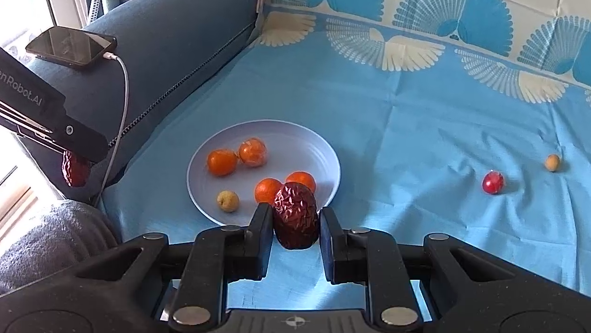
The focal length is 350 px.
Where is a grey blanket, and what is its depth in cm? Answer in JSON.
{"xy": [41, 248], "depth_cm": 27.8}
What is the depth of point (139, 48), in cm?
47.7
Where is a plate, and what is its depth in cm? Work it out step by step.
Pixel: (323, 155)
Opposite edges: (186, 185), (336, 154)
Span in pixels = √((336 − 186)² + (185 − 154)²) = 153 px
True span ≈ 19.2 cm
Depth = focal length × true span / span in pixels = 350 × 19.2 / 153 = 43.9 cm
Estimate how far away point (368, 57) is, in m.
0.679
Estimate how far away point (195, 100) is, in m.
0.572
